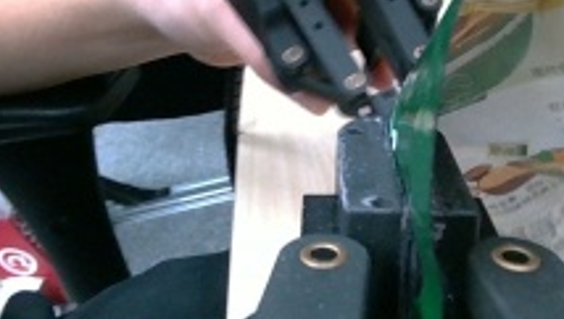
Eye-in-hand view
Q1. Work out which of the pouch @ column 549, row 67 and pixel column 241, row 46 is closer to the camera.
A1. The pouch @ column 549, row 67.

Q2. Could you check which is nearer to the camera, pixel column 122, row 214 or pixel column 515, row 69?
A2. Pixel column 515, row 69.

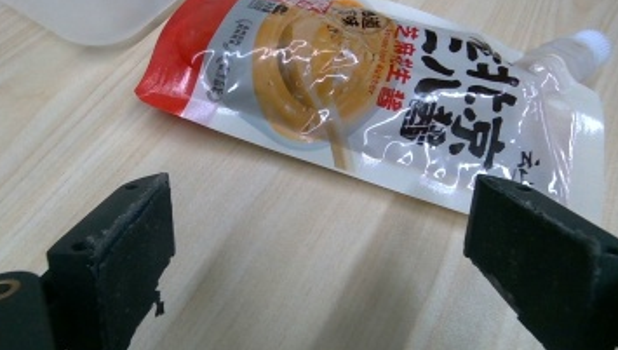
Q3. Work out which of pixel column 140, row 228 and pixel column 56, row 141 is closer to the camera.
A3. Pixel column 140, row 228.

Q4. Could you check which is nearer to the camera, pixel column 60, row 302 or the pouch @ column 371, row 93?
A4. Pixel column 60, row 302.

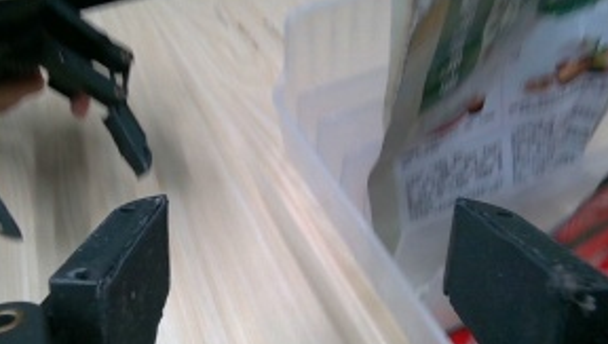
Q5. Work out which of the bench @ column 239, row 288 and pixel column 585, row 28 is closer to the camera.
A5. Pixel column 585, row 28.

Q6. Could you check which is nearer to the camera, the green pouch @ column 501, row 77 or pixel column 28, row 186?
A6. The green pouch @ column 501, row 77.

